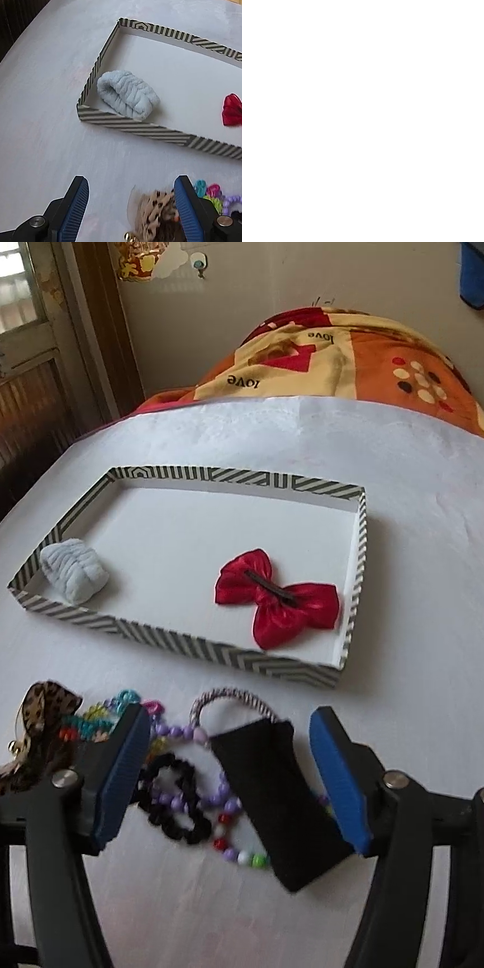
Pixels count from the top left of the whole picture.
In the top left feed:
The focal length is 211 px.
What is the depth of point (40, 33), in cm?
36.5
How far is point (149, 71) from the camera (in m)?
0.345
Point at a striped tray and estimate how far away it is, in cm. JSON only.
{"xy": [166, 133], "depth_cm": 25.8}
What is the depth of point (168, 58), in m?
0.370
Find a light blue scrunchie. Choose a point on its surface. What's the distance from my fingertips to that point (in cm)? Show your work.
Where the fingertips would meet: pixel (131, 181), depth ≈ 13.1 cm
Light blue scrunchie: pixel (128, 97), depth ≈ 27.0 cm
Forward = object depth − fingertip depth = 27.0 − 13.1 = 13.9 cm
Right of the fingertips ≈ -0.4 cm
Down from the fingertips ≈ -7.2 cm
Total distance = √(forward² + right² + down²) = √(13.9² + (-0.4)² + (-7.2)²) = 15.7 cm
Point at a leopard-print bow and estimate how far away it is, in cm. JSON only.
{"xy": [145, 225], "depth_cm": 20.5}
